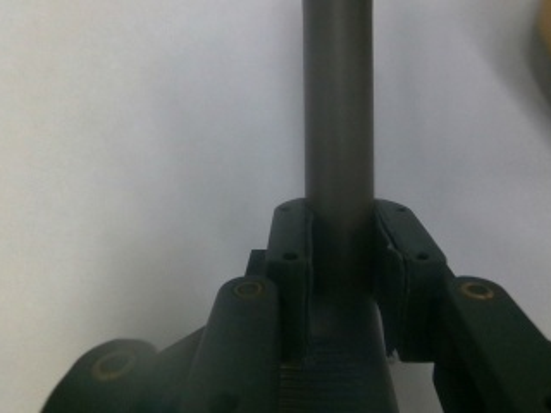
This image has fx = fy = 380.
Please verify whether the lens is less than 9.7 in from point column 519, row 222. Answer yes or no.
yes
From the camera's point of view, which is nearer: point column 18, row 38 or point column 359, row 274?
Comparing how far point column 18, row 38 and point column 359, row 274 are from the camera, the nearer is point column 359, row 274.
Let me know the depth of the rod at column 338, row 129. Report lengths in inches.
From the viewpoint of this photo, the rod at column 338, row 129 is 3.3 in away.
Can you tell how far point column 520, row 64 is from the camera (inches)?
The range from the camera to point column 520, row 64 is 4.9 in.
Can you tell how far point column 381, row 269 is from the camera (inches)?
The estimated depth of point column 381, row 269 from the camera is 3.2 in.
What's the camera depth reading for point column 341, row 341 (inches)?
The camera sees point column 341, row 341 at a depth of 3.4 in.
